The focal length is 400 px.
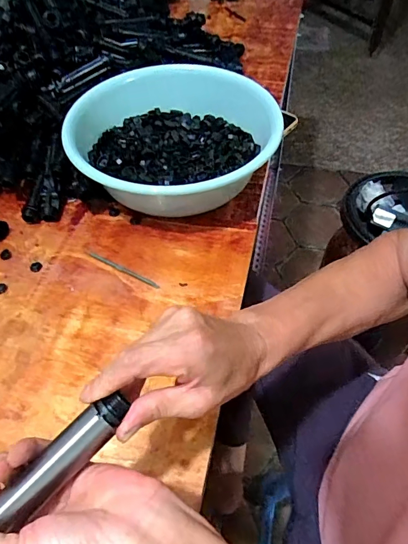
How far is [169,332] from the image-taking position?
0.275m

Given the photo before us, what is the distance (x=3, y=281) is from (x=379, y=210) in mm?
545

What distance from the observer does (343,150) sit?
1701 mm

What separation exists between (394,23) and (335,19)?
0.389 meters

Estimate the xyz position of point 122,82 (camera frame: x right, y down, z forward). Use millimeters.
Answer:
(-128, -298, 633)

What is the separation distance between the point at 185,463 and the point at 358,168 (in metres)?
1.521

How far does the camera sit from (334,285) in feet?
1.251

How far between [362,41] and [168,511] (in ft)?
8.114

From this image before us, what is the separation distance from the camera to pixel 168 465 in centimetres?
38.0

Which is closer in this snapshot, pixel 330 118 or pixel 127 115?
pixel 127 115

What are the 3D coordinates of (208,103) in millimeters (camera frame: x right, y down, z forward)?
(7, -275, 658)

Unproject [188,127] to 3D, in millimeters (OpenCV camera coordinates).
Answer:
(-26, -240, 671)

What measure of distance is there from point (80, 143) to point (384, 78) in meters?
1.941

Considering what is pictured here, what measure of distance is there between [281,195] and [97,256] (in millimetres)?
1102

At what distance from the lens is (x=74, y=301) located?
492mm

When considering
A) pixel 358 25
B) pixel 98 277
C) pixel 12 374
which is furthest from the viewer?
pixel 358 25

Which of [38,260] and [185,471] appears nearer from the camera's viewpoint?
[185,471]

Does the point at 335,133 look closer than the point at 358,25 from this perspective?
Yes

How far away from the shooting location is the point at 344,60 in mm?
2020

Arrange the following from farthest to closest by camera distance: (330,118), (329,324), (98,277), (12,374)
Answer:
(330,118) > (98,277) > (12,374) > (329,324)

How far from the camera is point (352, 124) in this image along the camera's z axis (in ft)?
5.899

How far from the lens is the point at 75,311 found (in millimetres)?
481

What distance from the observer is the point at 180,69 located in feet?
2.113
